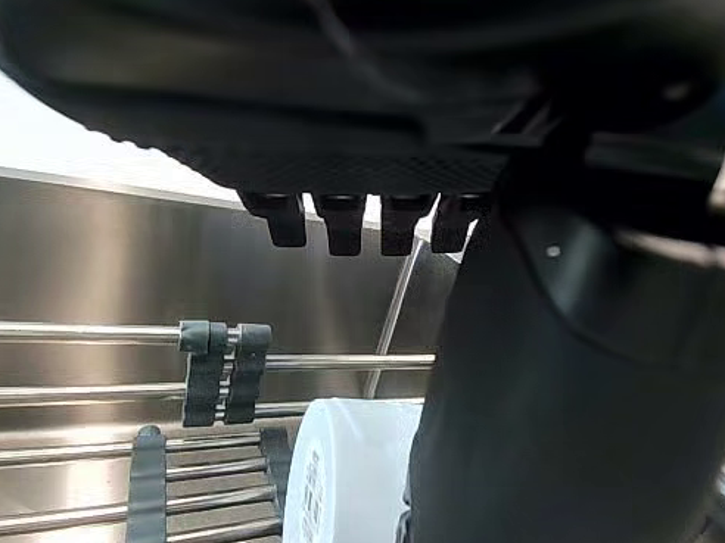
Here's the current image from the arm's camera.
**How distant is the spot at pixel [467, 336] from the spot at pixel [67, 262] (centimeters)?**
34.4 centimeters

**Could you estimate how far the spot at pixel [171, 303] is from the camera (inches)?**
13.9 inches

